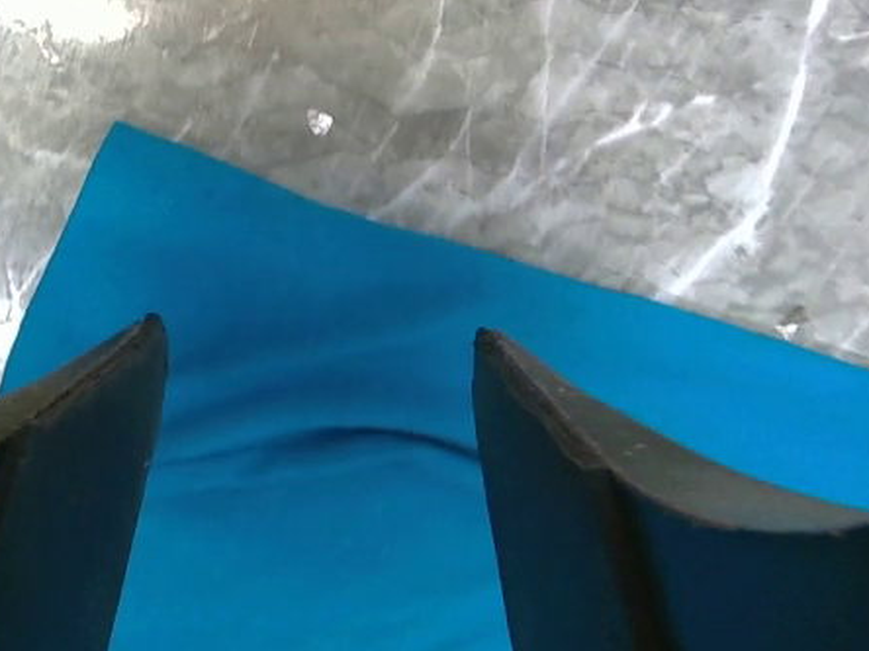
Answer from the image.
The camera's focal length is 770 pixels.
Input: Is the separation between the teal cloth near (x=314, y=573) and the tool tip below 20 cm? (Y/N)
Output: Y
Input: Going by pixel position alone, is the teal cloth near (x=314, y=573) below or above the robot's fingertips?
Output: below
